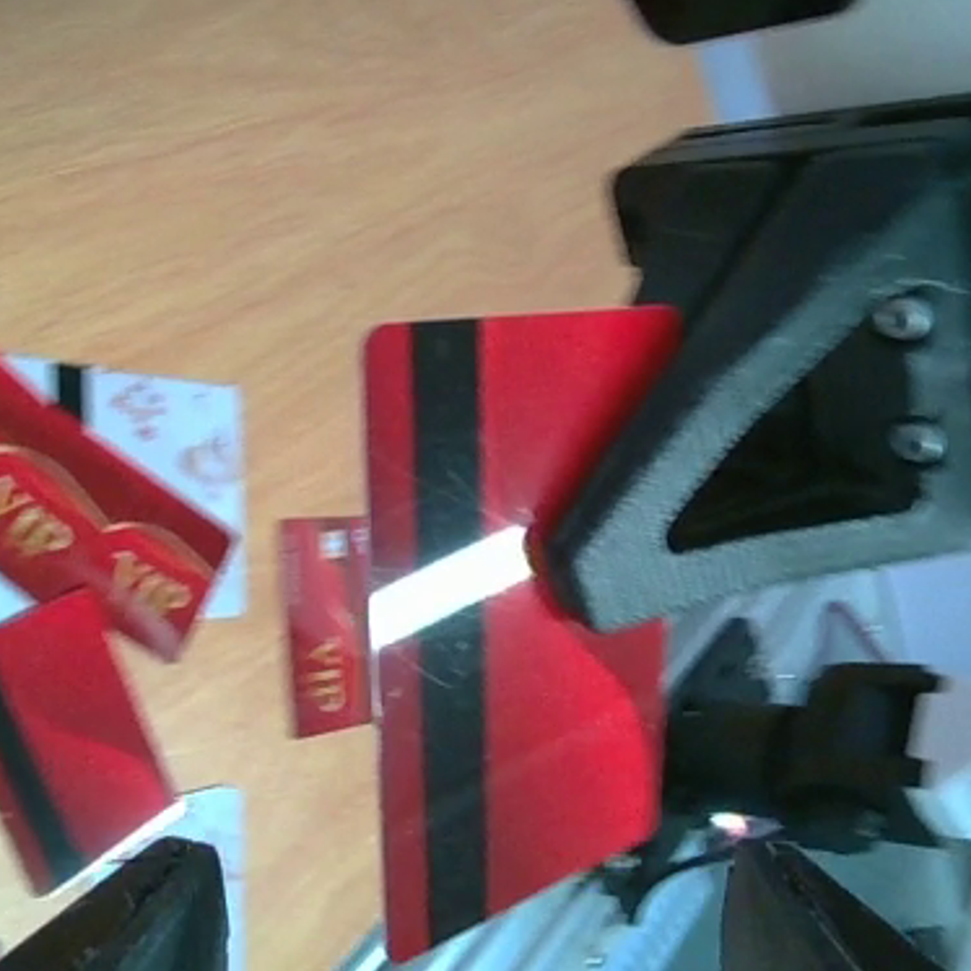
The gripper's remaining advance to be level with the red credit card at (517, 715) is 0.04 meters.
